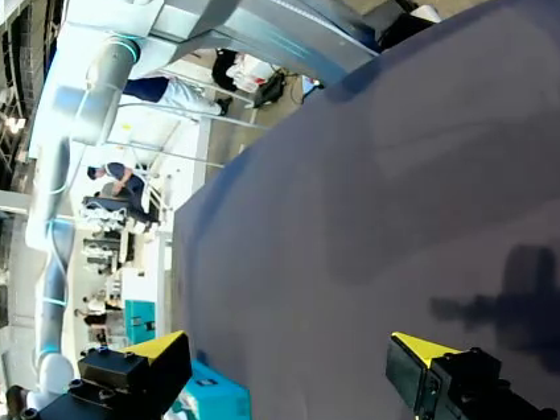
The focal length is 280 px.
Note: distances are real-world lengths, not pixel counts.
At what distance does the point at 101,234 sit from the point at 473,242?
6586 mm

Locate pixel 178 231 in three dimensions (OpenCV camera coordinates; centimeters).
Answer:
(-44.4, 9.1, 117.1)

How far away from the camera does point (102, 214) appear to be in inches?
144.04

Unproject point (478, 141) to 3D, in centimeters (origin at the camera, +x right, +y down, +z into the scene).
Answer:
(25.7, -9.5, 29.0)

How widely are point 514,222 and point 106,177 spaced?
4754 mm

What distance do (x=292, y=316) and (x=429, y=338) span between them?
0.280 m

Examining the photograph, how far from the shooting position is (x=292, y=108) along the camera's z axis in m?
2.003

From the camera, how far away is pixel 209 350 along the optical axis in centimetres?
77.5

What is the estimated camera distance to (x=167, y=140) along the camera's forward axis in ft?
13.421

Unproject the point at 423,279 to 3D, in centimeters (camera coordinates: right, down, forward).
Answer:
(18.9, 8.9, 32.6)

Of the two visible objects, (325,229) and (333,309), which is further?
(325,229)

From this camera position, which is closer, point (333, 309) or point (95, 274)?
point (333, 309)

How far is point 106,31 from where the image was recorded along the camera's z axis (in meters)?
0.484

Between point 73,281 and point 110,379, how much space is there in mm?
7492

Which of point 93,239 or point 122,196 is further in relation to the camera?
point 93,239

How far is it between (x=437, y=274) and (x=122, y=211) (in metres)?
4.405

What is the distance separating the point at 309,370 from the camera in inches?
17.68

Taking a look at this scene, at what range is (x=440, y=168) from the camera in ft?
1.094

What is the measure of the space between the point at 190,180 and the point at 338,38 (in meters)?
2.682

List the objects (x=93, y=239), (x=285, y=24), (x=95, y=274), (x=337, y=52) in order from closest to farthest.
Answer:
(x=285, y=24) → (x=337, y=52) → (x=93, y=239) → (x=95, y=274)

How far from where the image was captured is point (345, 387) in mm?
380

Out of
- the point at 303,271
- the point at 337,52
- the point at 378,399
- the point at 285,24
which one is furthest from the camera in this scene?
the point at 337,52

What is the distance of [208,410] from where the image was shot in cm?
50.4
